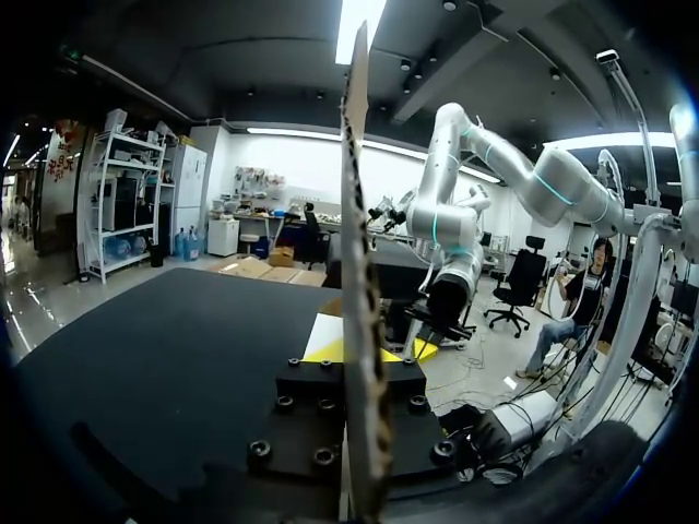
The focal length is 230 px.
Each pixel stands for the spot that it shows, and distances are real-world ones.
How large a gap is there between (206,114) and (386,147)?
4.034m

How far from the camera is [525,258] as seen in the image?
236.4cm

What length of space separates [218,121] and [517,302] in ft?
19.795

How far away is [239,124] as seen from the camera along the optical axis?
401.5 cm

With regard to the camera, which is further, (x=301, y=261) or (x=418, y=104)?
(x=301, y=261)

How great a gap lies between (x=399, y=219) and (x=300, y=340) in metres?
1.162

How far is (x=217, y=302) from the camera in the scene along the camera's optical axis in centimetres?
48.7

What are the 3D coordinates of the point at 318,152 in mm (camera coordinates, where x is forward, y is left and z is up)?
(4663, 730, 2269)

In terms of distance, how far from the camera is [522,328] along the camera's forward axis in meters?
2.315

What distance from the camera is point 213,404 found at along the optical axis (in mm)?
209

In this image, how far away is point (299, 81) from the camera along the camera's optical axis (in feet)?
10.742

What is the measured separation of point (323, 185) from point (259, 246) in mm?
1922

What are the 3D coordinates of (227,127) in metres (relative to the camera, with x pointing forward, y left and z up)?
(4.062, 2.794, 2.903)

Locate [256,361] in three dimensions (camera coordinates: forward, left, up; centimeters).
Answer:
(32.1, 15.4, -17.1)

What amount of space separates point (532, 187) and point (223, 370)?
2.229 feet

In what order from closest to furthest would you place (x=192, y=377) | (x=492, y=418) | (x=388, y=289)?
(x=192, y=377) → (x=492, y=418) → (x=388, y=289)

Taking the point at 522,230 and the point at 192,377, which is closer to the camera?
the point at 192,377

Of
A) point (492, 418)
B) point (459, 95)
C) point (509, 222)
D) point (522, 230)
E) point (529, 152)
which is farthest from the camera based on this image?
point (509, 222)

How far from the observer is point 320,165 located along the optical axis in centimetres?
470.8

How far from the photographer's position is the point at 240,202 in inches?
170.20

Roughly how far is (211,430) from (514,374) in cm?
211.9

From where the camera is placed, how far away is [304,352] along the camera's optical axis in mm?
378

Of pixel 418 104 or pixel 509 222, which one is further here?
pixel 509 222
